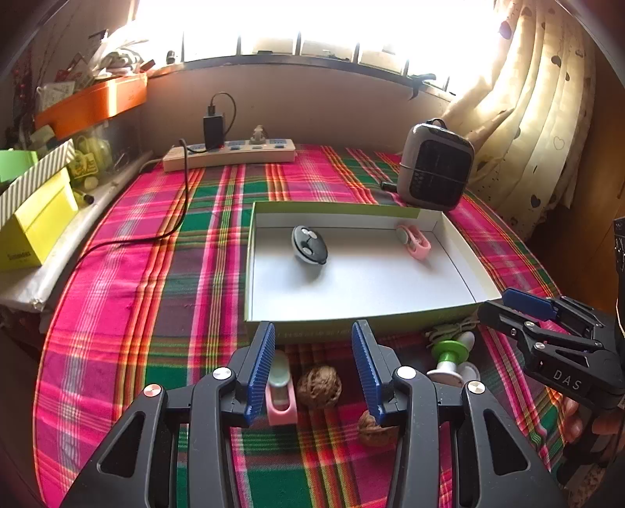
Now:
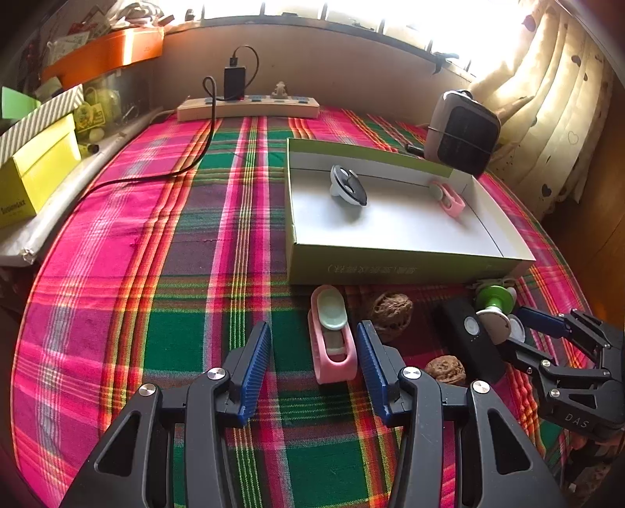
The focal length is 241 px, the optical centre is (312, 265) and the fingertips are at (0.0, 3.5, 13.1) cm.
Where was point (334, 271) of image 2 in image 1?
[285, 336]
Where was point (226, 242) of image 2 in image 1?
[202, 306]
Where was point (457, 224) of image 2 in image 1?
[422, 267]
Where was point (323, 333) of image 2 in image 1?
[270, 389]
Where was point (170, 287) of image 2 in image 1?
[160, 345]
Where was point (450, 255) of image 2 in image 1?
[401, 315]
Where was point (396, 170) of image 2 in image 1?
[361, 219]
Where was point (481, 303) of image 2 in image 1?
[434, 356]
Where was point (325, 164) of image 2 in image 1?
[291, 222]
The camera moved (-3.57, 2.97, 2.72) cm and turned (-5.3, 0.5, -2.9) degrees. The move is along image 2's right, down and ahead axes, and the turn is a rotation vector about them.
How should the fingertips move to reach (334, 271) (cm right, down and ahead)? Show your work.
In image 1: (285, 336)
Lens distortion: small
Corrected for the turn = (285, 336) rotated by (5.3, -0.5, 2.9) degrees = (281, 311)
Parallax in x = 281 − 334 = -53 px
Pixels from centre = 281 − 312 = -31 px
Depth = (focal length × move right − pixels from centre × move ahead) / parallax = (241 × (-3.57) − (-31) × 2.72) / (-53) = (-860.37 − (-84.32)) / (-53) = -776.05 / (-53) = 14.6 cm
Right of the camera = (x − centre x) × depth / focal length = (334 − 312) × 14.6 / 241 = 1.3 cm
Down from the camera = (y − centre y) × depth / focal length = (271 − 265) × 14.6 / 241 = 0.4 cm
Offset = (right, down, depth) − fingertips = (1.3, 0.4, 14.6) − (0.0, 3.5, 13.1) = (1.3, -3.1, 1.5) cm
Is that point where the fingertips would close? no
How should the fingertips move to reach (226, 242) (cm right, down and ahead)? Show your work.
In image 1: (202, 306)
Lens distortion: too large to triangulate
Depth ≈ 16.3 cm
Right of the camera ≈ -6.1 cm
Down from the camera ≈ -1.7 cm
Offset = (right, down, depth) − fingertips = (-6.1, -1.7, 16.3) − (0.0, 3.5, 13.1) = (-6.1, -5.2, 3.2) cm
Is that point where the fingertips would close? no
